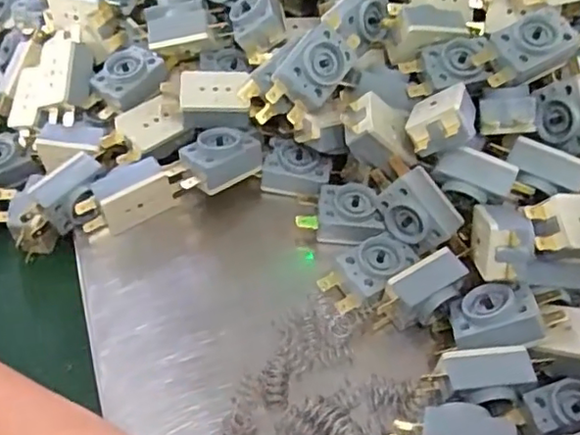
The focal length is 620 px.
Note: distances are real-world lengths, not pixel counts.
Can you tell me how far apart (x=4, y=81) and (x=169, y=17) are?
0.380 feet

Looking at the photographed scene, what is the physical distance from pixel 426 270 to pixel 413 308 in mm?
19

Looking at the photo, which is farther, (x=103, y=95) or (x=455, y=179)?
(x=103, y=95)

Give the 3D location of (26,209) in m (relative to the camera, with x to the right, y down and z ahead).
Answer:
(-0.134, -0.004, 0.314)

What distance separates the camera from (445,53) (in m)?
0.32

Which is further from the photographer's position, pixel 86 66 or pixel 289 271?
pixel 86 66

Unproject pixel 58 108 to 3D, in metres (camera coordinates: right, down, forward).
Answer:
(-0.130, -0.061, 0.345)

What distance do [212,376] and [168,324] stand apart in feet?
0.12

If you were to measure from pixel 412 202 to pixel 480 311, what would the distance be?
6.0 centimetres

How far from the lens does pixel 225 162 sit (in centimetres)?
31.1

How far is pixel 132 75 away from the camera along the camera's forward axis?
0.34 metres

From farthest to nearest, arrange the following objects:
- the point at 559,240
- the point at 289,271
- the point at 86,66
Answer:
1. the point at 86,66
2. the point at 289,271
3. the point at 559,240

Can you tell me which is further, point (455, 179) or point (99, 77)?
point (99, 77)

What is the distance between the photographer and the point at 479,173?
297mm

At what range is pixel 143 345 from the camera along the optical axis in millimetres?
291

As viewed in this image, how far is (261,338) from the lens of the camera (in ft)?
0.94

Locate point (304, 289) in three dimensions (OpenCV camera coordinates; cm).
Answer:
(0.7, 3.5, 29.8)

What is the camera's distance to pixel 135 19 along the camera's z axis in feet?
1.31

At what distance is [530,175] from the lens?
0.977 ft

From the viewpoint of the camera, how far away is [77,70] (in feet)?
1.11

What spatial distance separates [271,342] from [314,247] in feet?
0.19

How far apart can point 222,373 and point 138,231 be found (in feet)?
0.32

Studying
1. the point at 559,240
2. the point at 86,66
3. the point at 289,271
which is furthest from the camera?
the point at 86,66
